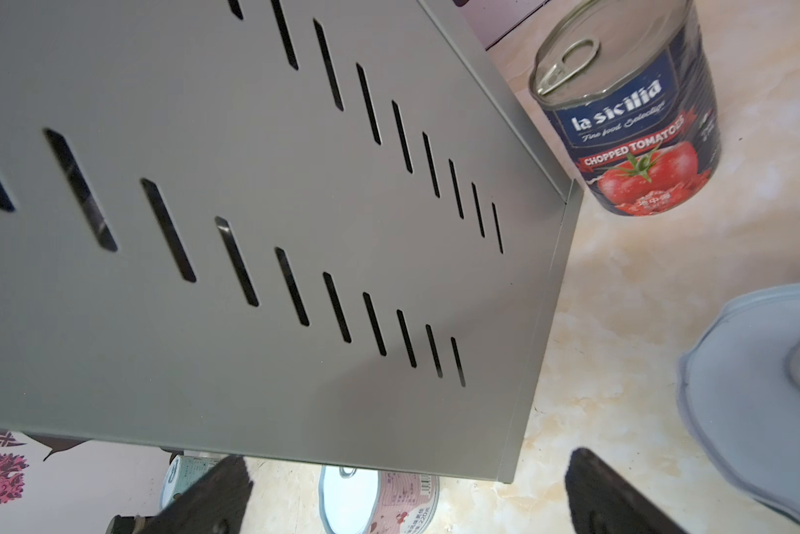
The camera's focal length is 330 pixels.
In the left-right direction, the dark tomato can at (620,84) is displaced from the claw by 0.101 m to the right.
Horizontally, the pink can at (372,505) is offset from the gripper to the left.
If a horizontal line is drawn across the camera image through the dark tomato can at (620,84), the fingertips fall below it.
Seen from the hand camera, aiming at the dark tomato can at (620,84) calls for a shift up.
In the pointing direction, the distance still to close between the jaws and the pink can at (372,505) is 0.072 m.
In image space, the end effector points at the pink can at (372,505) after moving down.
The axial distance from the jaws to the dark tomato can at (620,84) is 0.110 m.
